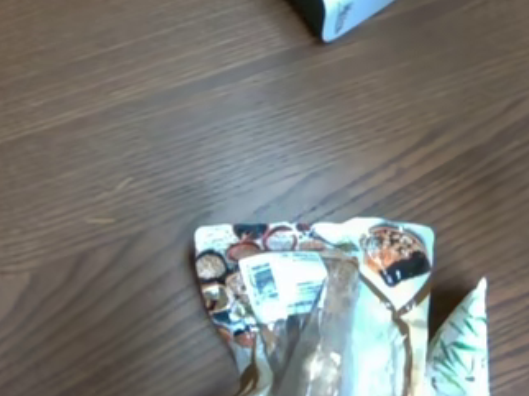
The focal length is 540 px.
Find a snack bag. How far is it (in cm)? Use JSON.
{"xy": [316, 288], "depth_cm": 31.3}
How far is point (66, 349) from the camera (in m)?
0.332
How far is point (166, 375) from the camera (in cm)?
33.3
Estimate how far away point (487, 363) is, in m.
0.319
